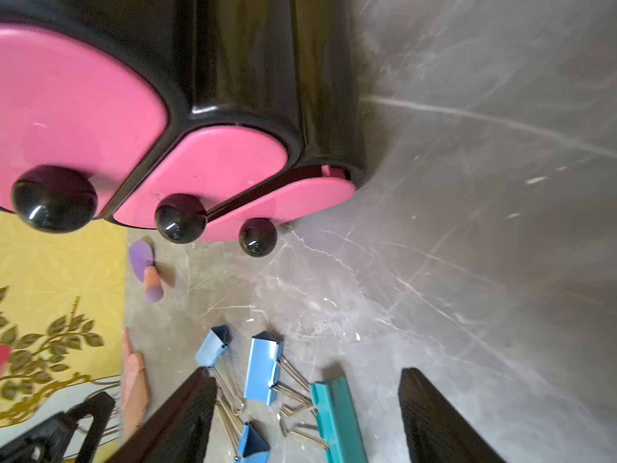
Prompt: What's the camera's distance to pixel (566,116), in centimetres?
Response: 12.3 cm

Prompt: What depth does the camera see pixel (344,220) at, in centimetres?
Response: 19.8 cm

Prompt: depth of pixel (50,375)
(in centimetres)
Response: 52.4 cm

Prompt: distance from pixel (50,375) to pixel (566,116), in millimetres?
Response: 835 mm

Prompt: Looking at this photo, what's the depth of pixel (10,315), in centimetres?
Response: 50.5 cm

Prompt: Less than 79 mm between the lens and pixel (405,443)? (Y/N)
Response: N

